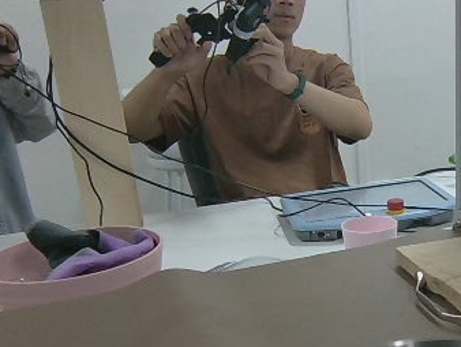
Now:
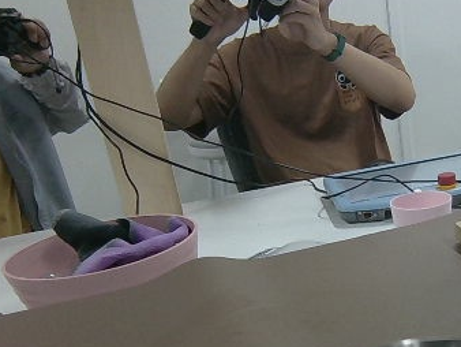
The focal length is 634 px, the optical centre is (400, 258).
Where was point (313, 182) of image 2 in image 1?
[270, 200]
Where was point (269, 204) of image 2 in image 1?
[227, 219]
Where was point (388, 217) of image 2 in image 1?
[339, 238]
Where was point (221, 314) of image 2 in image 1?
[187, 320]
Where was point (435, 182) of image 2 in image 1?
[385, 207]
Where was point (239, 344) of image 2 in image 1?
[204, 345]
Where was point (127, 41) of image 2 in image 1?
[99, 60]
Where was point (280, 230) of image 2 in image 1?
[237, 245]
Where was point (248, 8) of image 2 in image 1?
[216, 35]
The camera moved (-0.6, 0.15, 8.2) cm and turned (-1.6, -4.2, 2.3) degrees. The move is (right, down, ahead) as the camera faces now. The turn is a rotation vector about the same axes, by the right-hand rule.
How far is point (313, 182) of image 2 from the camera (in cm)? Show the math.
Same point in image 1: (270, 200)
Lens distortion: small
Corrected for the turn = (270, 200) rotated by (1.6, 4.2, -2.3) degrees = (315, 187)
Disparity in y = 187 − 182 = 5 px, too small to triangulate
Depth by eye ≈ 123.3 cm
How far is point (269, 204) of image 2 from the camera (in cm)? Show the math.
Same point in image 1: (227, 219)
Lens distortion: small
Corrected for the turn = (227, 219) rotated by (1.6, 4.2, -2.3) degrees = (274, 208)
Disparity in x = 274 − 269 = 5 px, too small to triangulate
Depth by eye ≈ 112.1 cm
